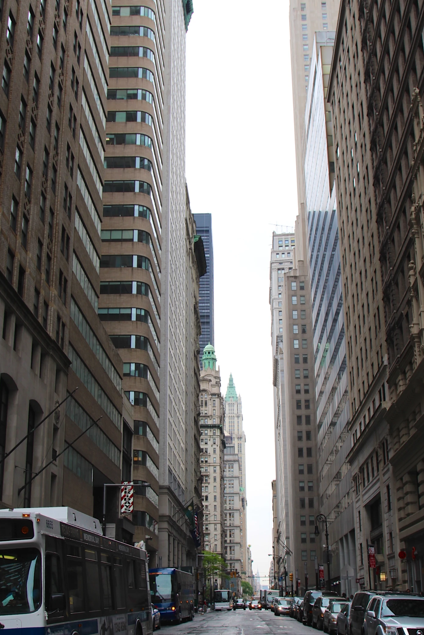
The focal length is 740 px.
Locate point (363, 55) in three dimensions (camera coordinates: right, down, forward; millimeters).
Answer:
(12877, -22274, 63056)

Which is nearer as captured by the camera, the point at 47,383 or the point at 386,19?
the point at 47,383

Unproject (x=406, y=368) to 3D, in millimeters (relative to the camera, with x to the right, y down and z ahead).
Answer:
(12269, 3200, 46536)

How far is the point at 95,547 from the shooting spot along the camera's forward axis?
16.1m

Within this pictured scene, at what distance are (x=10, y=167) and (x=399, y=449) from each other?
95.6 feet

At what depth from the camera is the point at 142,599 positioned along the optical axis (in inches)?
846

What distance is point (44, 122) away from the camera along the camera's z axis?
140 feet

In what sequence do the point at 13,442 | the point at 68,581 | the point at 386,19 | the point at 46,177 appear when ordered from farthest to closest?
the point at 386,19, the point at 46,177, the point at 13,442, the point at 68,581

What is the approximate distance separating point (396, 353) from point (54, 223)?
78.9ft

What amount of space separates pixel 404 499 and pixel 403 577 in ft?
16.5

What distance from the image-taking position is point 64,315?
147 ft

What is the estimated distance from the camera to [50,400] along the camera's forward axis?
41.4 meters

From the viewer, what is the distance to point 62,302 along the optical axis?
44688mm

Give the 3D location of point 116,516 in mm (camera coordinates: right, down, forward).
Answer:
(-8008, 16706, 61665)

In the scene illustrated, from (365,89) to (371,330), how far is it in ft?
67.3

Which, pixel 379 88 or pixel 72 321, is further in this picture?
pixel 379 88

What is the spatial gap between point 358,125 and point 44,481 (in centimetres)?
4360

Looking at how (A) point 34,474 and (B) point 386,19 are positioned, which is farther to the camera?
(B) point 386,19

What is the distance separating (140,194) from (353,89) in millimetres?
23495

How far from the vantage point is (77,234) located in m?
50.5

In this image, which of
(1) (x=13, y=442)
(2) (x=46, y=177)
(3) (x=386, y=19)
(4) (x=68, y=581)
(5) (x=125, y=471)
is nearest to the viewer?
(4) (x=68, y=581)

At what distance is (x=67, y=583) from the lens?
44.0 feet

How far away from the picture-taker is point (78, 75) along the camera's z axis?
52556 mm
